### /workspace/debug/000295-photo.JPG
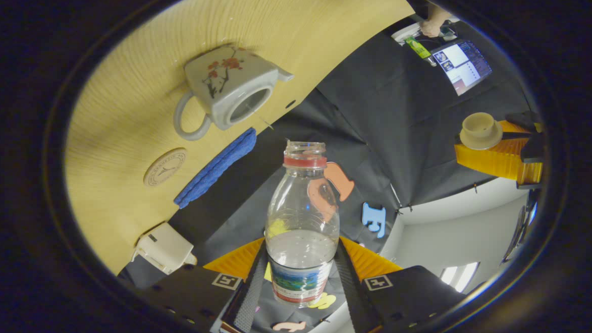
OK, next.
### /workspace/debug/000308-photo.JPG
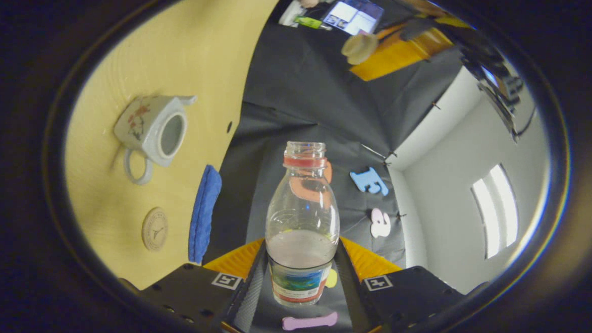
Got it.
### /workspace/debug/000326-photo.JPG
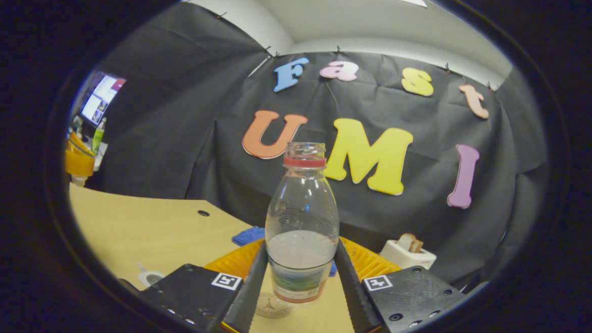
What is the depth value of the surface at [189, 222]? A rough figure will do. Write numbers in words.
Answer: Forty-eight centimetres.
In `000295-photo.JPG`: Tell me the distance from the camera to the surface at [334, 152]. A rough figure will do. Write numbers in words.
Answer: Ninety-nine centimetres.
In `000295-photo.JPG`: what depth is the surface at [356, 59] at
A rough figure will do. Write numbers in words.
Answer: Seventy-one centimetres.
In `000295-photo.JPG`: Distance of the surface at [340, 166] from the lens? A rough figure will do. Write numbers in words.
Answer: One hundred centimetres.
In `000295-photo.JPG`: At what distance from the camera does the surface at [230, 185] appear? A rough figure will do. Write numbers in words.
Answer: Sixty-four centimetres.
